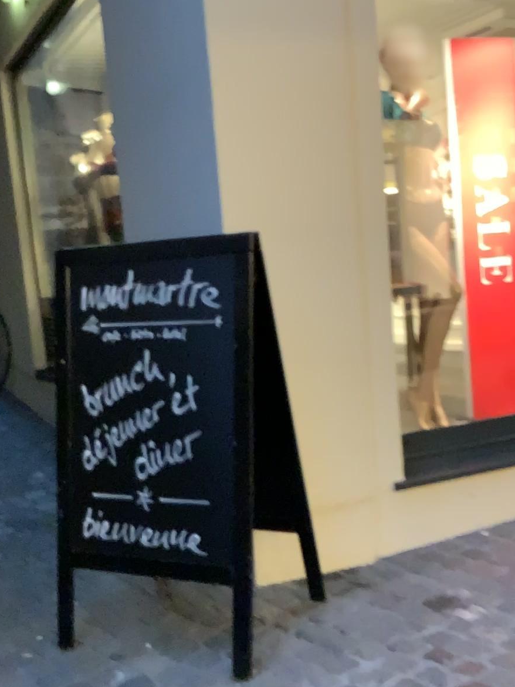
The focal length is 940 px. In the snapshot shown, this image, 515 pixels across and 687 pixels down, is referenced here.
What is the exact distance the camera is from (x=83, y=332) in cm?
287

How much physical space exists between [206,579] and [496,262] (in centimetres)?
261

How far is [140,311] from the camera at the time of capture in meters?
2.77

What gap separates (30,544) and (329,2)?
2374 mm

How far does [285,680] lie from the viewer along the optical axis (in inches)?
99.6

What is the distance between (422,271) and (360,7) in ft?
4.11

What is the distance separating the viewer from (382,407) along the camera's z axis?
346 centimetres

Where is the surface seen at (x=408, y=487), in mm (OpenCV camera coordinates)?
(571, 542, 3555)

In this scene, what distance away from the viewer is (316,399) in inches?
131

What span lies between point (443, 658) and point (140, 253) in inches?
57.0

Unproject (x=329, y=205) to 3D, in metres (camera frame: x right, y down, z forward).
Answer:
(0.25, -0.47, 3.31)

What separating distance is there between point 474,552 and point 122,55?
240 centimetres

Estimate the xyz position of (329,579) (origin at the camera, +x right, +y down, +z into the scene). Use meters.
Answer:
(0.26, 0.83, 3.28)

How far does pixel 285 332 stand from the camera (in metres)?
3.24

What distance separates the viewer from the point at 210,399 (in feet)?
8.63

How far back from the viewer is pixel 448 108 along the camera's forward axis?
178 inches

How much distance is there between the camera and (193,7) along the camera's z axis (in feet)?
10.4

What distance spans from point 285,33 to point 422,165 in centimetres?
130
